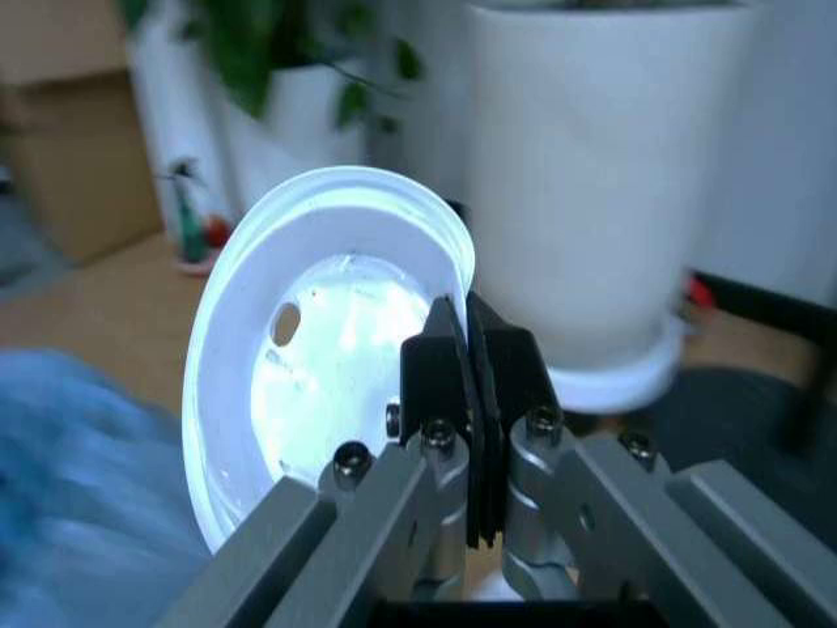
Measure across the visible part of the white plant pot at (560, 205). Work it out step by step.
True span: about 34.9 cm
Opposite edges: (468, 204), (700, 207)
Span in pixels = sqrt((700 - 468)^2 + (207 - 204)^2) = 232 px
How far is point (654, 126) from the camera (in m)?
0.52
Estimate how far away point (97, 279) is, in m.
1.30
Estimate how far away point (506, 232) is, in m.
0.69
